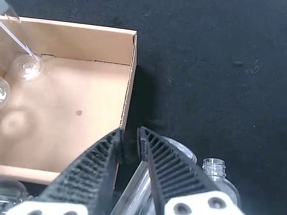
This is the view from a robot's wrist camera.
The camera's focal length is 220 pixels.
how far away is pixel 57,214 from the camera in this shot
7.6 centimetres
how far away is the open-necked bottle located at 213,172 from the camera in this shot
18.4 centimetres
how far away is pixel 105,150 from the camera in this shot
11.5 centimetres
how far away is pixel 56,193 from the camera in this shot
8.7 centimetres
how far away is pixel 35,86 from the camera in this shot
24.4 centimetres
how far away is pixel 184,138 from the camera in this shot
22.2 centimetres
